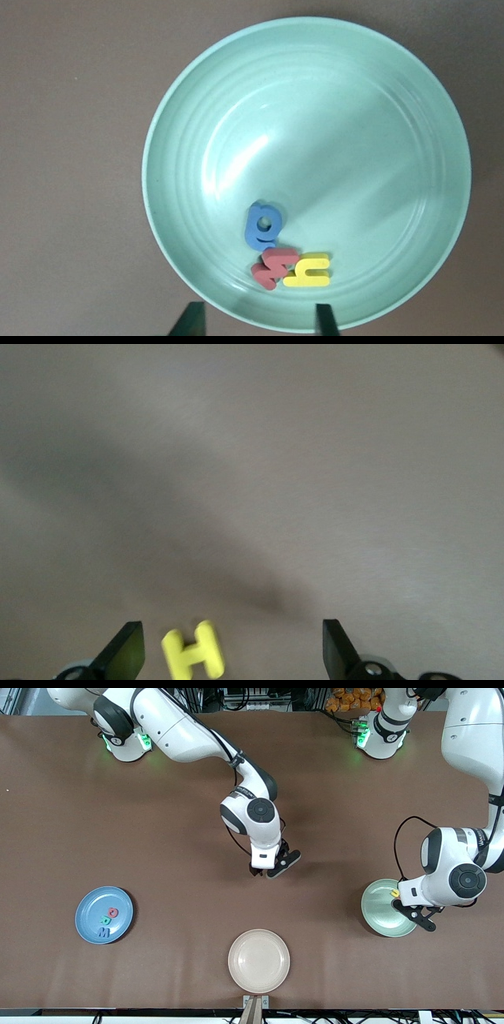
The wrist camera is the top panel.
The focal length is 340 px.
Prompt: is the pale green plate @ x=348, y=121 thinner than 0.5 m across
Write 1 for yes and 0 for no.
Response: 1

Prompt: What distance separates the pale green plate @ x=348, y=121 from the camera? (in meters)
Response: roughly 0.211 m

